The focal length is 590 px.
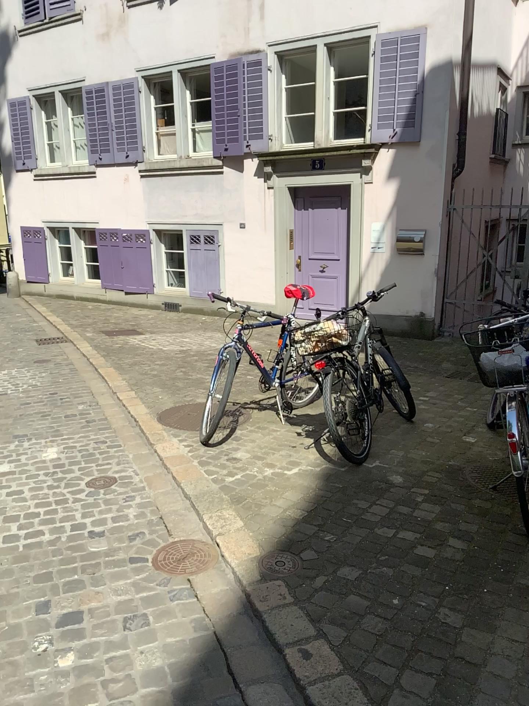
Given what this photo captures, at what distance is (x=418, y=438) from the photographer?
13.7 feet

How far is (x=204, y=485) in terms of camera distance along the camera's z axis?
3.30 metres

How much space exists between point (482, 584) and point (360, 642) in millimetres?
674

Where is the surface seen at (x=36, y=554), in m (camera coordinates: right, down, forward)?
(-1.04, 0.92, 2.68)

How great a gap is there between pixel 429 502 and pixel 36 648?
2.01 m

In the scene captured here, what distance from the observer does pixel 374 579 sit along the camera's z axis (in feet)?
7.90

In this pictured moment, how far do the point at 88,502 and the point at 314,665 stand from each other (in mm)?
1694

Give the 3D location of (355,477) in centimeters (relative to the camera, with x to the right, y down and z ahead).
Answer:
(52, 73, 343)

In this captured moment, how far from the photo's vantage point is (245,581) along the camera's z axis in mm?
2434

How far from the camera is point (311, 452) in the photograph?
12.3ft

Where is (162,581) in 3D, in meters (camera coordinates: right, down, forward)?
(-0.43, 0.96, 2.46)

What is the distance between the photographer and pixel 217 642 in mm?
2098

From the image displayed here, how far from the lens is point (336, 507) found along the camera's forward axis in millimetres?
3029

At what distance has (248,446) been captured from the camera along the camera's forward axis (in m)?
3.83

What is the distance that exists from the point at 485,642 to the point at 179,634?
1.08 meters

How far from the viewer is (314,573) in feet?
8.01
